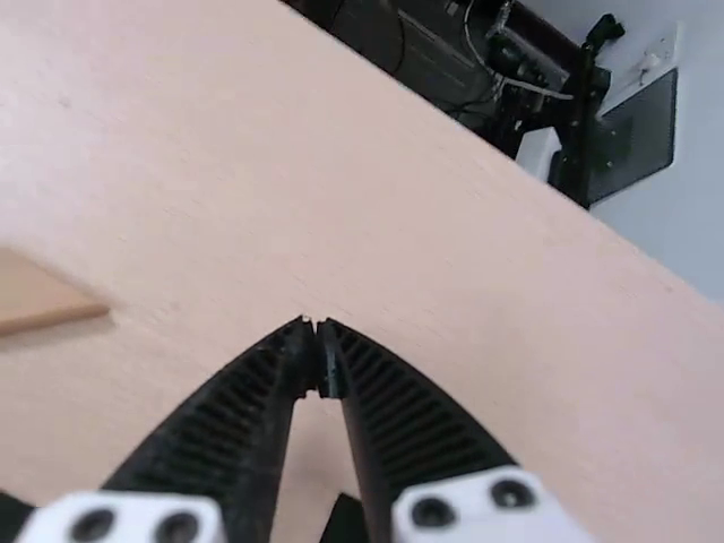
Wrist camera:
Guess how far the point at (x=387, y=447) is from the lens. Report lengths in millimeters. 92 mm
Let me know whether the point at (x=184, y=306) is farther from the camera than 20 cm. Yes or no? No
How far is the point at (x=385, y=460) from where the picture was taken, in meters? 0.089 m
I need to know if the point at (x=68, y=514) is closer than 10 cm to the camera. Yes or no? Yes
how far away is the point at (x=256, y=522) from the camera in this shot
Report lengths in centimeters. 8.6 cm
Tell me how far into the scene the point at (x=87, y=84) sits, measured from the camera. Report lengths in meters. 0.165 m
